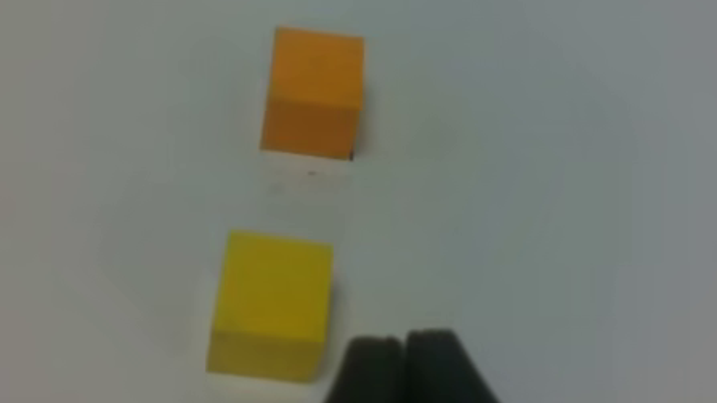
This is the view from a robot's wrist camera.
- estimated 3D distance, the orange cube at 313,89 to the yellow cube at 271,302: 102 millimeters
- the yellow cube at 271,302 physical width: 42 millimeters
